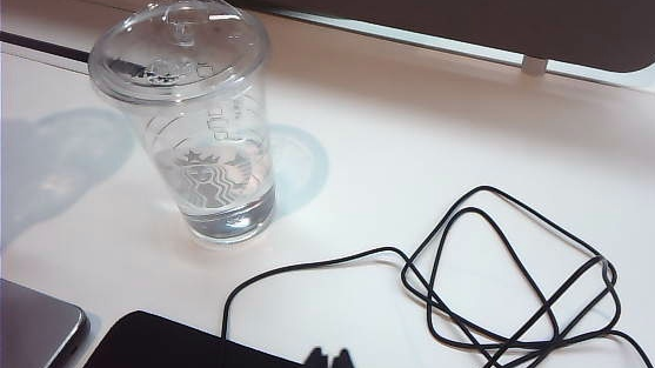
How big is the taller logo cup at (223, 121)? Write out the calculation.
Physical size ≈ 14.8 cm
Edges: (145, 7), (274, 196)
Apparent size = √((274 − 145)² + (196 − 7)²) = 229 px
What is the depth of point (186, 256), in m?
0.373
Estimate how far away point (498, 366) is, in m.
0.316
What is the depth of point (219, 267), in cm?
36.7
